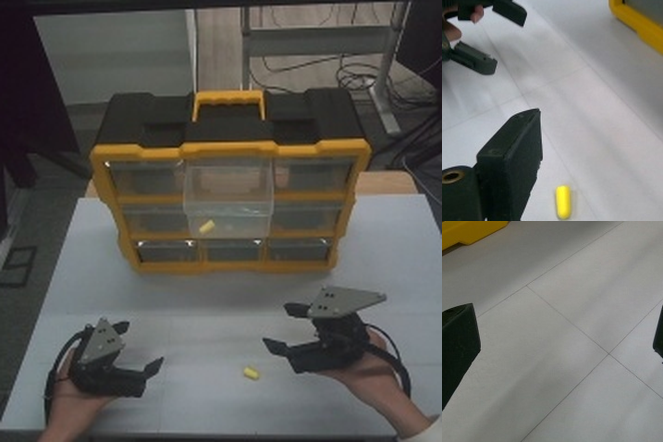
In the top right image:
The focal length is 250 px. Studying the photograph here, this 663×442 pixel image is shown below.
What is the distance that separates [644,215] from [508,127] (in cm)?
15.5

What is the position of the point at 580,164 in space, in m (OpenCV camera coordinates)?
(0.027, 0.051, 0.229)

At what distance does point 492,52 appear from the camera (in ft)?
1.22

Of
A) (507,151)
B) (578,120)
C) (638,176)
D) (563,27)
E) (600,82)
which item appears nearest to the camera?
(507,151)

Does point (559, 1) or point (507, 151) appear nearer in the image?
point (507, 151)

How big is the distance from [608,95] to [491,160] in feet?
0.74

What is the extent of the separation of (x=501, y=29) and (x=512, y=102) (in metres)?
0.17

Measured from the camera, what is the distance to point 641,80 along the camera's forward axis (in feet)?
0.92

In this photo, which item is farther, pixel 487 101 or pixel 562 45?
pixel 562 45

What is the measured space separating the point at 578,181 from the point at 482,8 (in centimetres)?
23.4

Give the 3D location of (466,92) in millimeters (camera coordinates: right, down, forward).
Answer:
(-103, -22, 326)

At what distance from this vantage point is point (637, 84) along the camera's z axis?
10.98 inches

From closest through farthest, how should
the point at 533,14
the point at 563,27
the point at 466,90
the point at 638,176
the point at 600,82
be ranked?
1. the point at 638,176
2. the point at 600,82
3. the point at 466,90
4. the point at 563,27
5. the point at 533,14

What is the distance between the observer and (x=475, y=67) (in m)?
0.26

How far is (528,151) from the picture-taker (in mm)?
85

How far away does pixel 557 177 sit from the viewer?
0.23m

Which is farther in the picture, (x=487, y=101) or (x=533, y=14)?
(x=533, y=14)

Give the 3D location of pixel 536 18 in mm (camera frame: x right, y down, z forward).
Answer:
(-24, -150, 414)

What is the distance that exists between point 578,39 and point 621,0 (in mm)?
86

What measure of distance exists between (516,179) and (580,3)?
40.8 centimetres

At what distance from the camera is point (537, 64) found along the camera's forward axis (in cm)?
33.8

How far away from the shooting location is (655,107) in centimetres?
25.2

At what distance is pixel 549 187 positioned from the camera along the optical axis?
0.726 ft
